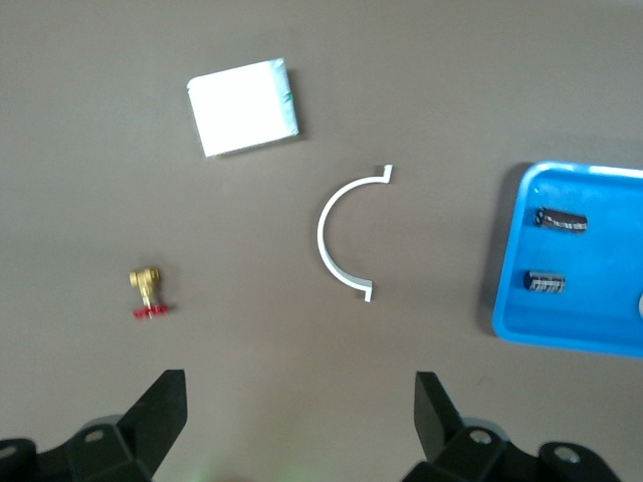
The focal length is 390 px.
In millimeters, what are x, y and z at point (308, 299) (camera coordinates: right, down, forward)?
(-24, 84, 602)

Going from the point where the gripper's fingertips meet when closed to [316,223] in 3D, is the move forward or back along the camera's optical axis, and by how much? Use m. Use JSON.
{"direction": "forward", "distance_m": 0.415}

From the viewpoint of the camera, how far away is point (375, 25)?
526 millimetres

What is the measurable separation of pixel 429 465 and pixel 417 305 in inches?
20.71

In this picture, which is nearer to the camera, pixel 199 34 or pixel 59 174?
pixel 199 34

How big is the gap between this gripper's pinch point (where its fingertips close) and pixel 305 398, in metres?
0.507

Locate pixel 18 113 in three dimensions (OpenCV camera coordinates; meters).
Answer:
(-0.450, -0.193, 0.567)

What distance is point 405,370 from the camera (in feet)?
2.027

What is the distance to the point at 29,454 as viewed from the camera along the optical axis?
98mm

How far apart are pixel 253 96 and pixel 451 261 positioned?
36.6cm

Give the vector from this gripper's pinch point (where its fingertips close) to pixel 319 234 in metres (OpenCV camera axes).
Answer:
(0.004, -0.078, 0.394)

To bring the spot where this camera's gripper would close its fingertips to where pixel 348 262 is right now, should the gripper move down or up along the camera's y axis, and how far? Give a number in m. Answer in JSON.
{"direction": "up", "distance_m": 0.036}

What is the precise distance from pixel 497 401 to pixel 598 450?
0.188 m

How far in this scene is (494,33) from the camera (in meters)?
0.522

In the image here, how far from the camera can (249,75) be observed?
0.507m

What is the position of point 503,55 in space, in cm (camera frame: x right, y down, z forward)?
(24.4, -25.9, 52.7)

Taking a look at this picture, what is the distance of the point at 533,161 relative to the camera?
55.1 centimetres

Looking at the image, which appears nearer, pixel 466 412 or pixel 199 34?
pixel 199 34

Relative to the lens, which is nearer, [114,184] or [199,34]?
[199,34]

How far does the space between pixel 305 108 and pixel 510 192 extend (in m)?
0.318

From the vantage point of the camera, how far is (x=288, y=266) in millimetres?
594

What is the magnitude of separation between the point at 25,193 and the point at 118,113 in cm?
19.4

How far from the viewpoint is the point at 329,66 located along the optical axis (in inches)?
21.21

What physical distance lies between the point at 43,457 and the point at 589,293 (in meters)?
0.672

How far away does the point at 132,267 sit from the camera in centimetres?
60.5

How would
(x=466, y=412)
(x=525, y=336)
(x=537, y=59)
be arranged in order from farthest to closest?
(x=466, y=412), (x=525, y=336), (x=537, y=59)

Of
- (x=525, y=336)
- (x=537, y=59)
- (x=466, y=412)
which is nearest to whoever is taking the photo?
(x=537, y=59)
